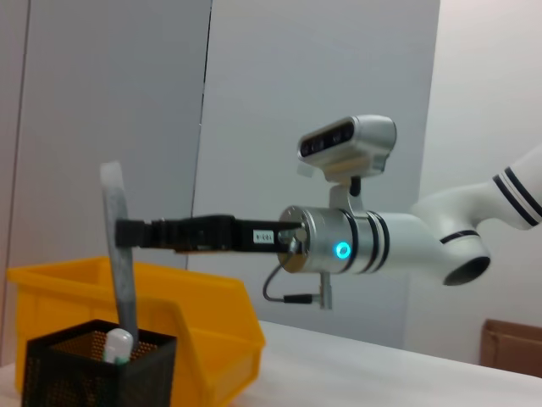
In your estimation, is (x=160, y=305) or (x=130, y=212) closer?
(x=160, y=305)

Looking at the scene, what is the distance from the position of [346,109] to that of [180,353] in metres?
0.61

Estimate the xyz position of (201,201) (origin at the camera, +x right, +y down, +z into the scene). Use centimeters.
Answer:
(-11.7, -0.9, 94.2)

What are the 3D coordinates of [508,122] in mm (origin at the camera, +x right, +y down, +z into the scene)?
(1148, -395, 2459)

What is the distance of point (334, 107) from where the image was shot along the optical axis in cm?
91.4

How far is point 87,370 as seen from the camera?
0.31 meters

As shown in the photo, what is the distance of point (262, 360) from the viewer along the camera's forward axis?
0.67 metres

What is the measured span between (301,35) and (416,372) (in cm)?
58.5

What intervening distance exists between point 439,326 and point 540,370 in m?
0.49

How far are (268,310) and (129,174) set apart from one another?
366 mm

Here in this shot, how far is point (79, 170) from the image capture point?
646mm

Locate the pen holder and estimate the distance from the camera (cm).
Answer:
(93, 366), 31.1 cm

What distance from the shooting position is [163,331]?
43.6cm

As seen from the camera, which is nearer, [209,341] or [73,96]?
[209,341]

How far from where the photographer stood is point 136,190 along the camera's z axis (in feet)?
2.52

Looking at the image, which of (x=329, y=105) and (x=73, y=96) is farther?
(x=329, y=105)

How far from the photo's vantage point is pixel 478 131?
8.128 ft

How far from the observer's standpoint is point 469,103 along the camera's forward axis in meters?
2.48
